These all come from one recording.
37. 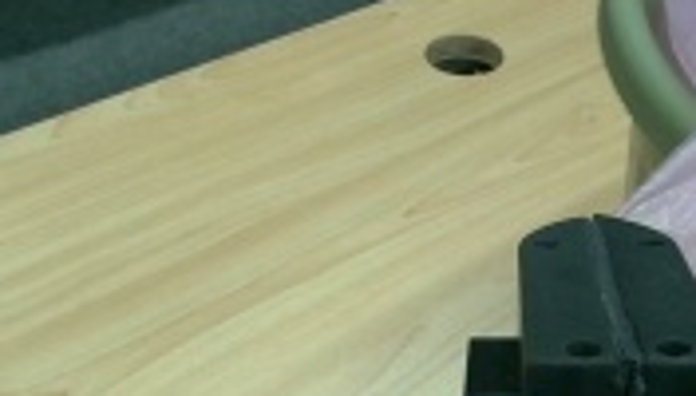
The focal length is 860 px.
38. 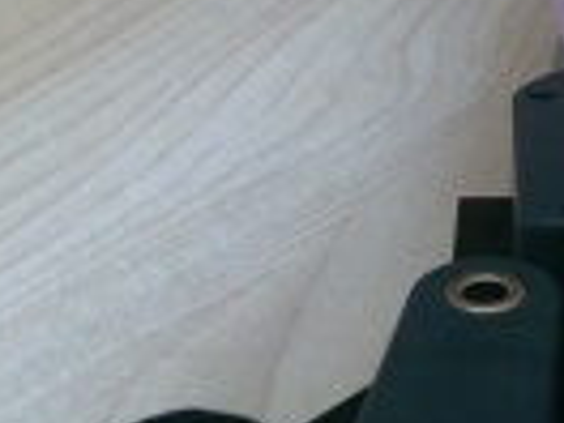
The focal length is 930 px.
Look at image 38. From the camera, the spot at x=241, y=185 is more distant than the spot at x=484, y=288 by 116 millimetres.
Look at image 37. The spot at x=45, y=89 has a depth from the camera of 1734 millimetres.
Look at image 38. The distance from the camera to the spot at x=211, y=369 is 176 millimetres.
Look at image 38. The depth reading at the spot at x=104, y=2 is 217 millimetres.
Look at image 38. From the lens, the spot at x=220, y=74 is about 208 millimetres away.
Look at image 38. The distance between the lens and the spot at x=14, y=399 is 174 millimetres.
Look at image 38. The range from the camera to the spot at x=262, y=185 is 194 millimetres.
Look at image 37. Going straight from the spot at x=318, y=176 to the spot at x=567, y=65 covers 184 millimetres.
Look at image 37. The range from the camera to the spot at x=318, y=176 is 461 millimetres.
